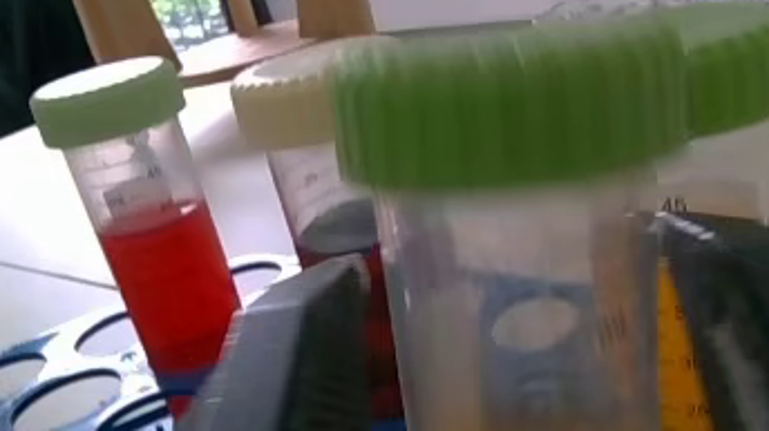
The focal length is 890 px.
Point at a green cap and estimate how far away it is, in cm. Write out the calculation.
Location: (112, 101)
Opposite edges: (36, 120), (179, 84)
Size in the image = √((179 − 36)² + (120 − 84)²) = 147 px
Physical size ≈ 3.5 cm
Distance = focal length × physical size ÷ size in the image = 890 × 3.5 ÷ 147 = 21.2 cm
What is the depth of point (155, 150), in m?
0.21
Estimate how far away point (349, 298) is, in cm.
10.4
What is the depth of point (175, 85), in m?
0.22
